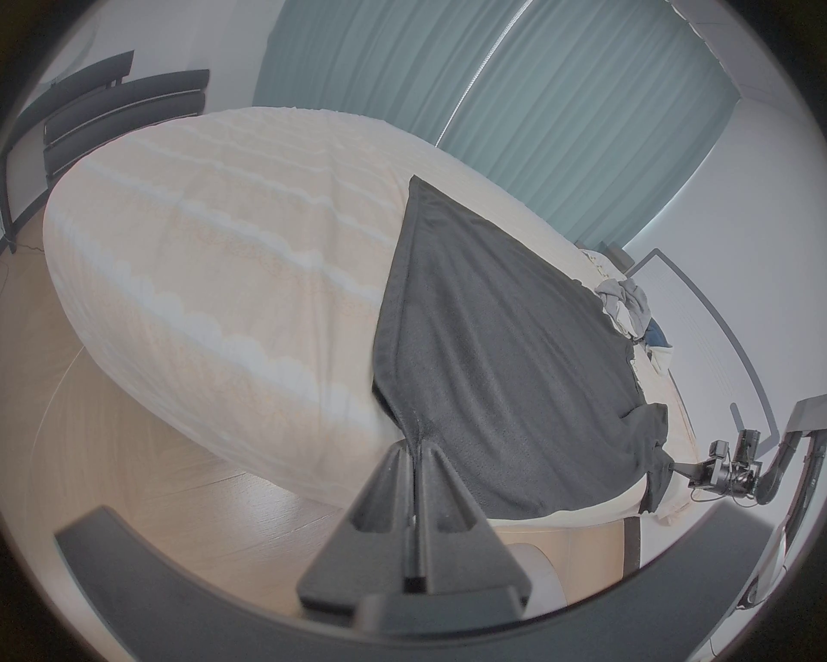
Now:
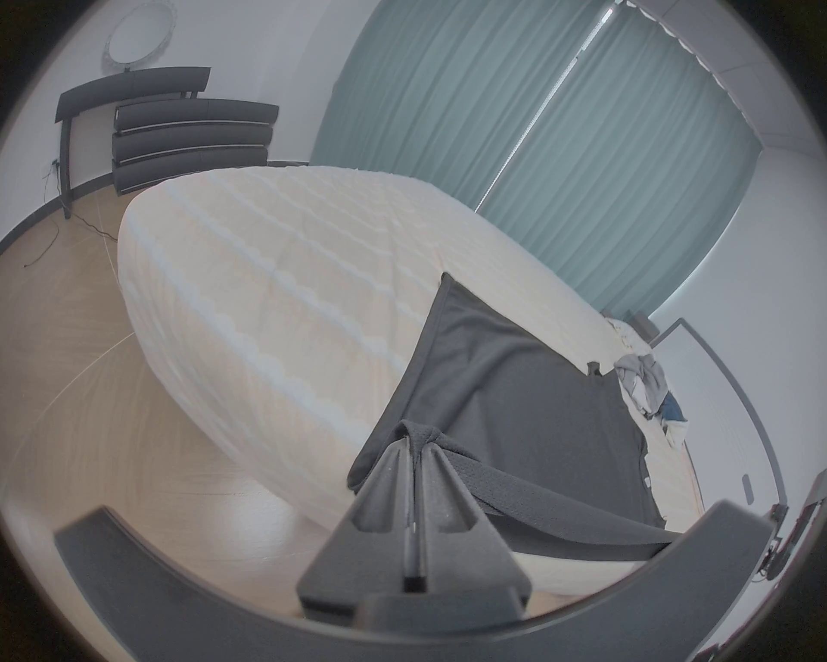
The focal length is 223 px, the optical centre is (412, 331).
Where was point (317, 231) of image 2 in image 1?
[240, 159]
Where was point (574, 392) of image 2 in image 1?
[563, 310]
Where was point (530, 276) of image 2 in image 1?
[500, 202]
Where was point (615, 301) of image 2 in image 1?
[588, 233]
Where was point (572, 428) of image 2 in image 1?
[569, 348]
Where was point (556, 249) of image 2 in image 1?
[524, 181]
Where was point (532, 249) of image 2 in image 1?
[498, 183]
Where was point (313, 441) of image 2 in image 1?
[230, 397]
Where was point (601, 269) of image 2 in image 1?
[572, 200]
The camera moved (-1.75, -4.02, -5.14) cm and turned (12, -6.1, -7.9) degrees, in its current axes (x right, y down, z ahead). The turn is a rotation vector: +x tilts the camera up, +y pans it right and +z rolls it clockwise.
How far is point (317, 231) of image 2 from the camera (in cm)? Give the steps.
Same point in image 1: (240, 159)
Lens distortion: too large to triangulate
Estimated depth ≈ 29.1 cm
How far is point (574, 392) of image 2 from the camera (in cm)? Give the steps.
Same point in image 1: (563, 310)
Lens distortion: too large to triangulate
Estimated depth ≈ 31.7 cm
